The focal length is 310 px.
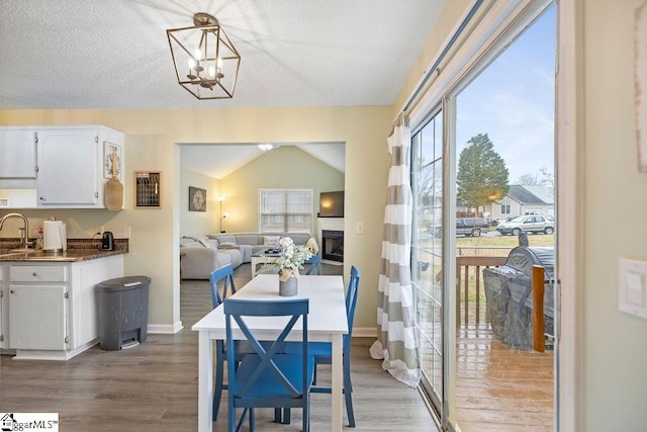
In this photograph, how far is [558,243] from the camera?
0.87m

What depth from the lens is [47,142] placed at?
10.2 ft

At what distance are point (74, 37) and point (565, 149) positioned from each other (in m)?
2.81

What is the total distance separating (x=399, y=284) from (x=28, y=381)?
2.99 metres

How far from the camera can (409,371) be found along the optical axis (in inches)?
93.0

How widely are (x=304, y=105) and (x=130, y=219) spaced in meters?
2.27

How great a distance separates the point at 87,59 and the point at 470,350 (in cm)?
332

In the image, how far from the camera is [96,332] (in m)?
3.01

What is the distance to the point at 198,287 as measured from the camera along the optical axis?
18.5ft

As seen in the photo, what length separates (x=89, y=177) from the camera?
310 centimetres

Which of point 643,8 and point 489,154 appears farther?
point 489,154

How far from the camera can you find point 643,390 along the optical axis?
64 cm

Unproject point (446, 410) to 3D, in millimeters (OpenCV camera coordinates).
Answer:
(733, 1158, 1850)

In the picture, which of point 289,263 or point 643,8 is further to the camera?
point 289,263

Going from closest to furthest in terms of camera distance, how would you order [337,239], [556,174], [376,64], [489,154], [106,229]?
[556,174], [489,154], [376,64], [106,229], [337,239]

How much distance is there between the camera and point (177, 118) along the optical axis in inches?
134

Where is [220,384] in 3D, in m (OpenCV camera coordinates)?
(-0.63, 1.04, 1.92)

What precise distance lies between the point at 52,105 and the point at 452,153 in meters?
4.01

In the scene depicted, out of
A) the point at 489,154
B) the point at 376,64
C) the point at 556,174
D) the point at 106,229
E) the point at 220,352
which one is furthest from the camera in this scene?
the point at 106,229

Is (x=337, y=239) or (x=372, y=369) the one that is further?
(x=337, y=239)

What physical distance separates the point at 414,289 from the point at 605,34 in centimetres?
234

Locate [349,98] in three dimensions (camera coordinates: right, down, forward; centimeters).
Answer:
(26, -118, 312)

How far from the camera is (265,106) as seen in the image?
333 centimetres
